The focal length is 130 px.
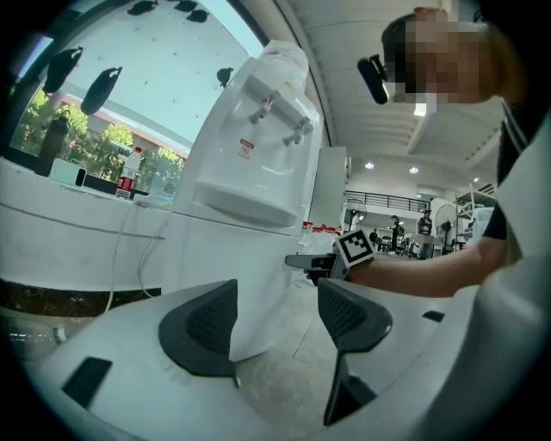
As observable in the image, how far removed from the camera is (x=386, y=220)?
6.58m

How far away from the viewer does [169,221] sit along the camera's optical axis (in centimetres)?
16.8

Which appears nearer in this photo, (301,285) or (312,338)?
(312,338)

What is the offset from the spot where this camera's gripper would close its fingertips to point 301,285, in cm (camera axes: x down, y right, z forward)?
(47.4, 17.7, 85.3)

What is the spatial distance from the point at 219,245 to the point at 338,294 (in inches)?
8.06

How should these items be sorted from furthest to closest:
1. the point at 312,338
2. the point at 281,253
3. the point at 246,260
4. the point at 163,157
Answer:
1. the point at 163,157
2. the point at 312,338
3. the point at 281,253
4. the point at 246,260

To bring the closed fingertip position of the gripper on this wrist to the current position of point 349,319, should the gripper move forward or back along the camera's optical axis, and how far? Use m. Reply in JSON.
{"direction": "back", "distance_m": 0.055}

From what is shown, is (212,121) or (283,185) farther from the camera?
(283,185)

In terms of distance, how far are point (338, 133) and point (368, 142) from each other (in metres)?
0.80

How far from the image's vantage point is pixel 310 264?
27.7cm

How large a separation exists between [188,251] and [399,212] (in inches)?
378.12

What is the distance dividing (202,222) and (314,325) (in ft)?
2.09

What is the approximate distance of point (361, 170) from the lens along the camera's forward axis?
624.8cm

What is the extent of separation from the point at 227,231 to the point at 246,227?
38 mm

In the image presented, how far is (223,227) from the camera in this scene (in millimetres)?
217

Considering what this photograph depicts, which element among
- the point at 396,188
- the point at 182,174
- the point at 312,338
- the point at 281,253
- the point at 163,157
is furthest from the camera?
the point at 396,188

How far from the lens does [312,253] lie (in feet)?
3.49

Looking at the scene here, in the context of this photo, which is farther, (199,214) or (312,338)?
(312,338)

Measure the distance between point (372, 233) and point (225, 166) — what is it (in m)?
9.11

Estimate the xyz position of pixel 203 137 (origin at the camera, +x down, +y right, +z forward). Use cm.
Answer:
(-14.0, -12.7, 18.2)

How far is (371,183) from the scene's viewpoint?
6979 millimetres

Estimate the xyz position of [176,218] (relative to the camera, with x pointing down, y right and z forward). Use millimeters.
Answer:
(-2, -158, 171)

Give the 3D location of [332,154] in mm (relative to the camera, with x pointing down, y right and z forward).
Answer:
(-1019, 850, 1836)

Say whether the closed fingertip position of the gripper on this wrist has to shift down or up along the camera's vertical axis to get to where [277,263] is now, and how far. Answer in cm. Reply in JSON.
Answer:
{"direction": "down", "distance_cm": 5.4}

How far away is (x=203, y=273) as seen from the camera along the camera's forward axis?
0.662ft

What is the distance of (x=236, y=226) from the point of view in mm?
232

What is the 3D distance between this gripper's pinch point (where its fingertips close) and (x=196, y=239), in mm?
166
